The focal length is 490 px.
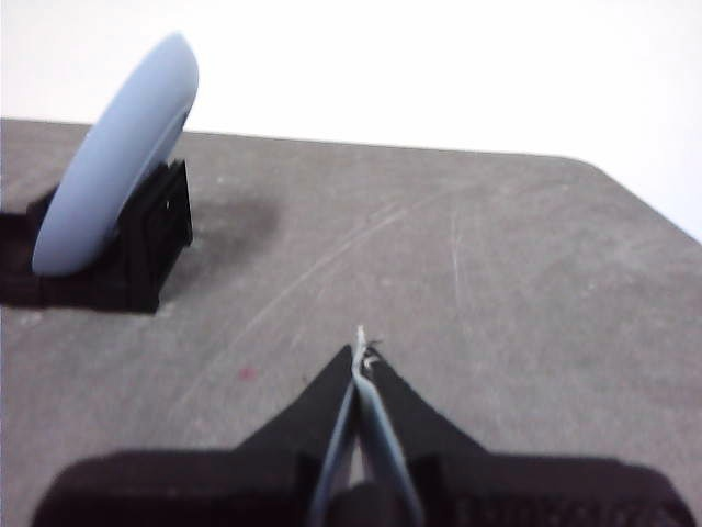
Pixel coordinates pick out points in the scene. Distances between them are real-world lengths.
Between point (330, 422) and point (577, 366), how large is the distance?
30.8cm

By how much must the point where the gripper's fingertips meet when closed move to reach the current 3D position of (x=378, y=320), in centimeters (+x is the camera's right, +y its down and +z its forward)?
(1.5, 1.9, 24.4)

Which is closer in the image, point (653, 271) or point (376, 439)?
point (376, 439)

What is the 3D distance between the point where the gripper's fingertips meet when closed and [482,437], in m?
0.186

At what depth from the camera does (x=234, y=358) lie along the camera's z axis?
326 millimetres

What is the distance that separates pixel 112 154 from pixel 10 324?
15.4 centimetres

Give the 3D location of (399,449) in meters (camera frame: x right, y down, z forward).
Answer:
(0.006, 0.031, 0.081)

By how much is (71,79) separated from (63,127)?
71 mm

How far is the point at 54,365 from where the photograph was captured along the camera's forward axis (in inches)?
12.03

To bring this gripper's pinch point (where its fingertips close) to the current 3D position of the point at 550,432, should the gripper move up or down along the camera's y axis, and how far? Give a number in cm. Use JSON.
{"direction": "down", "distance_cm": 7.5}

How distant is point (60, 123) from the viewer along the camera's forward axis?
719 mm

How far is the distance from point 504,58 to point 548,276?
0.406 metres

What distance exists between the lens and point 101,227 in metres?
0.304

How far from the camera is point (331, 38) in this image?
2.294 ft

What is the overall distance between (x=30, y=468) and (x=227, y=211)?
1.045 ft

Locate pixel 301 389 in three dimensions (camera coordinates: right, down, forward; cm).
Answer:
(-3.7, 7.9, 30.8)

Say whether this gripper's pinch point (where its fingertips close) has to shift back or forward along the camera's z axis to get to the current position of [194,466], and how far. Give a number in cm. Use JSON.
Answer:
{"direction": "back", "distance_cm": 7.8}

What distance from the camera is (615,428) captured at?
0.993 ft

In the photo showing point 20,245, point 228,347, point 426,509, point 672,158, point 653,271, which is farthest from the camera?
point 672,158

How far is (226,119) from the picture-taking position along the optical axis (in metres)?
0.748

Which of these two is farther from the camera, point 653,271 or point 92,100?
point 92,100

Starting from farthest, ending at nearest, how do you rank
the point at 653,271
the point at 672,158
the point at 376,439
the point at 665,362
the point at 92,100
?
1. the point at 672,158
2. the point at 92,100
3. the point at 653,271
4. the point at 665,362
5. the point at 376,439

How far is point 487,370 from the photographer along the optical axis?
338 mm

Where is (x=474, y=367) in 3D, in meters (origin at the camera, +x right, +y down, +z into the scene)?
(0.079, 0.072, 0.339)

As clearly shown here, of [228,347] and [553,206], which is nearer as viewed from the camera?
[228,347]

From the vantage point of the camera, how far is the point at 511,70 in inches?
28.70

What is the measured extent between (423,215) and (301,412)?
0.476 metres
